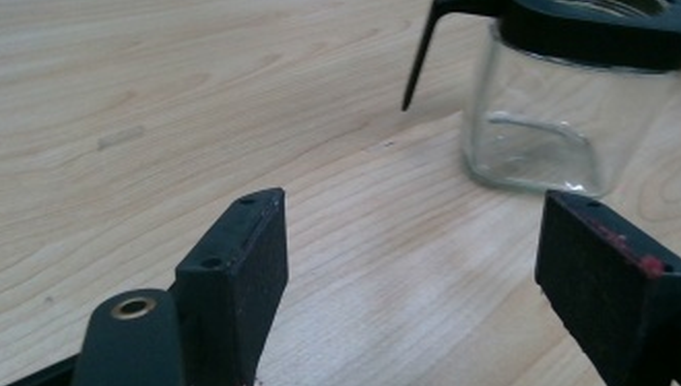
Q: Would you say the spot at pixel (574, 279) is behind the spot at pixel (42, 285), depth-wise, from the camera's view?
[1] No
[2] Yes
A: 1
Q: From this vantage point, how far off is the spot at pixel (597, 100)?
[1] 16.7 centimetres
[2] 5.1 centimetres
[3] 9.2 centimetres
A: 1
Q: For this image, determine the depth of the spot at pixel (271, 102).
[1] 7.6 centimetres
[2] 25.3 centimetres
[3] 13.9 centimetres
[4] 4.2 centimetres
A: 2
Q: Does the spot at pixel (81, 316) or the spot at pixel (110, 337) sit farther from the camera?
[1] the spot at pixel (110, 337)
[2] the spot at pixel (81, 316)
A: 2
Q: Give me the range from the camera to the spot at pixel (519, 54).
[1] 44.4 centimetres
[2] 16.3 centimetres
[3] 73.3 centimetres
[4] 26.9 centimetres
A: 2
Q: Kindly provide the distance between the spot at pixel (110, 337) and the spot at pixel (81, 316).
[1] 24.2 centimetres
[2] 36.7 centimetres
[3] 15.9 centimetres
[4] 10.5 centimetres
A: 4
